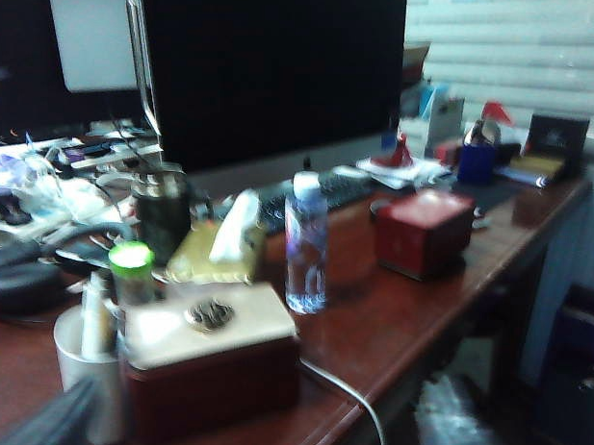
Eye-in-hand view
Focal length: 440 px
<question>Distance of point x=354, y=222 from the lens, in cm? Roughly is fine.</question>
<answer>Approximately 92 centimeters.</answer>
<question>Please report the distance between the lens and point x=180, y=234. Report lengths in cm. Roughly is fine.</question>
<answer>Approximately 70 centimeters.</answer>
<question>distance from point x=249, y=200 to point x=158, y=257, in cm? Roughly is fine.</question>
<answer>Approximately 21 centimeters.</answer>
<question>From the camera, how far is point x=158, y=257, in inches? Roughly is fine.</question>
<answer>Approximately 28 inches.</answer>
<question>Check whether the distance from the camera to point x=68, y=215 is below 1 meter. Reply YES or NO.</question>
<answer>YES.</answer>
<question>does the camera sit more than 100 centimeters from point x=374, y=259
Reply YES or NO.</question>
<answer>NO.</answer>
